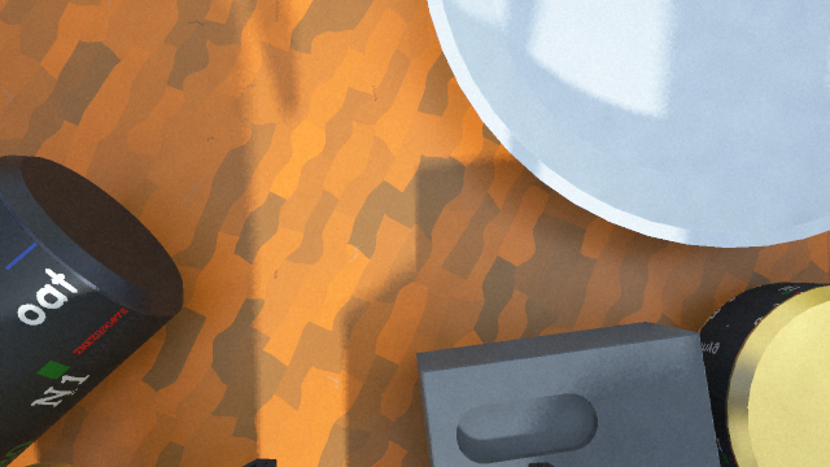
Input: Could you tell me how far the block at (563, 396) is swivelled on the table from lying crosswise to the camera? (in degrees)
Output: 7°.
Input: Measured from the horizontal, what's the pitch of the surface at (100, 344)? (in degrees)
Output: 62°.
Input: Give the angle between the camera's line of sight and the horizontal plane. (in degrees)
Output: 85°.
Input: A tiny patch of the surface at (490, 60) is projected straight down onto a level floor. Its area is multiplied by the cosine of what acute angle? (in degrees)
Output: 35°.
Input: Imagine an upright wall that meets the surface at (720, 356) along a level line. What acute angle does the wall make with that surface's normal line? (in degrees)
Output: 90°.
